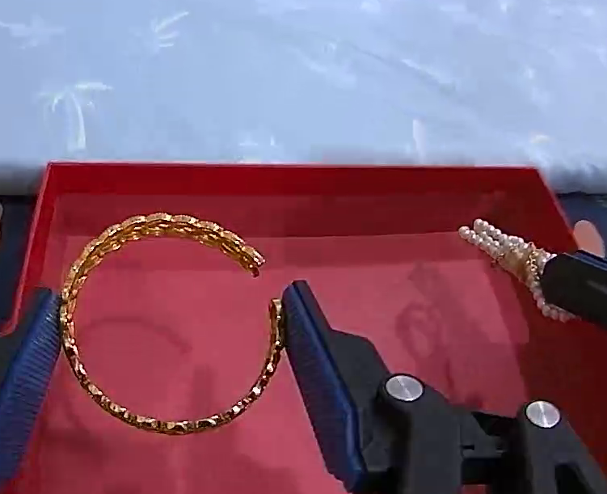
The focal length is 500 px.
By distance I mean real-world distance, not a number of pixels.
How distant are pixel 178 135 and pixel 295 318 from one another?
0.144 meters

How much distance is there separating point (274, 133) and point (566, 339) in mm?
180

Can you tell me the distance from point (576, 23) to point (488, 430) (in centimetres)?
52.6

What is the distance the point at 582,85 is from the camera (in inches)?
13.95

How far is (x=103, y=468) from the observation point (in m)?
0.162

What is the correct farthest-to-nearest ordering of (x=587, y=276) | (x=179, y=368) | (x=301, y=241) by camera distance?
(x=301, y=241), (x=179, y=368), (x=587, y=276)

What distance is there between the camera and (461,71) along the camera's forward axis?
31.1 cm

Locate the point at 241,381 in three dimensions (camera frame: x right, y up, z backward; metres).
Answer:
(-0.023, -0.055, -0.198)

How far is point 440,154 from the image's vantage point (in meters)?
0.255

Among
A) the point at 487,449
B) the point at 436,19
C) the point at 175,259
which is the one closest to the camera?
the point at 487,449

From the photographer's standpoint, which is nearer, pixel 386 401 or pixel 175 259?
pixel 386 401

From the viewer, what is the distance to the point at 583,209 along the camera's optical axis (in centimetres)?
31.2

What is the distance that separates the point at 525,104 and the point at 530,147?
1.80 inches

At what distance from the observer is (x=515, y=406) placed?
0.217 m

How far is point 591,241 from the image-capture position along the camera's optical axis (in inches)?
11.69

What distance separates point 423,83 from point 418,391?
0.249 metres

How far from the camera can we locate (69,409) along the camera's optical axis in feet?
0.559

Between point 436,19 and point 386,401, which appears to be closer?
point 386,401

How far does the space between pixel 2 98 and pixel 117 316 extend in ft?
0.419

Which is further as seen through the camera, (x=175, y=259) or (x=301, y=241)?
(x=301, y=241)

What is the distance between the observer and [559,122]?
12.06 inches

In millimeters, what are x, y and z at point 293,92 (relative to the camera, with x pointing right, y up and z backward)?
(-4, 82, -260)

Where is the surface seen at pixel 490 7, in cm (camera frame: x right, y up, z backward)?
(18.4, 20.4, -39.7)
